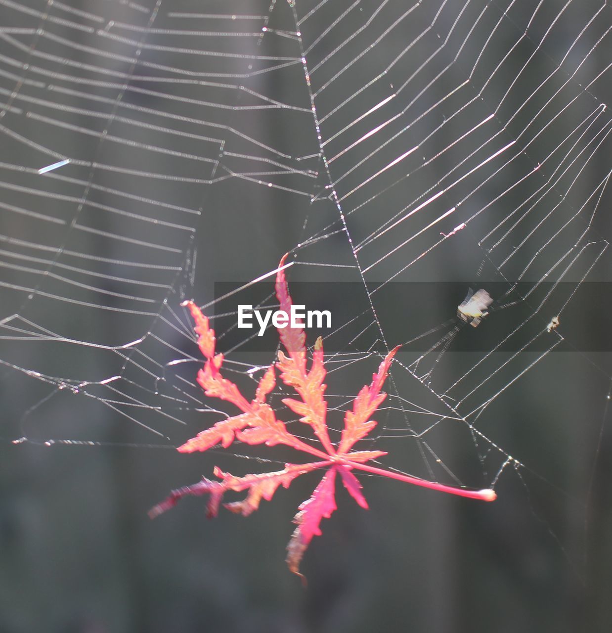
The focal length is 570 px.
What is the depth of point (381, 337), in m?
0.108
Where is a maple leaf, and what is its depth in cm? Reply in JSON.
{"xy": [278, 432], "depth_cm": 10.6}
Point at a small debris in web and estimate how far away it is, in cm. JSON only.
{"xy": [474, 307], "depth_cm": 10.8}
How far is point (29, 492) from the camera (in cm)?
10.9
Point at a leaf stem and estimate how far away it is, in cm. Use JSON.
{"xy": [424, 482], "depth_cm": 11.2}
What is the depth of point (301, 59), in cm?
10.1
